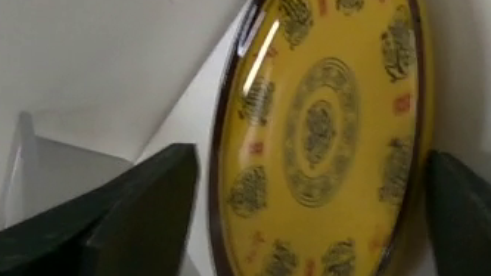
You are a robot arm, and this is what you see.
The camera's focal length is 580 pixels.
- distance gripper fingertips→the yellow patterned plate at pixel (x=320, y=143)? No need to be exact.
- about 6 centimeters
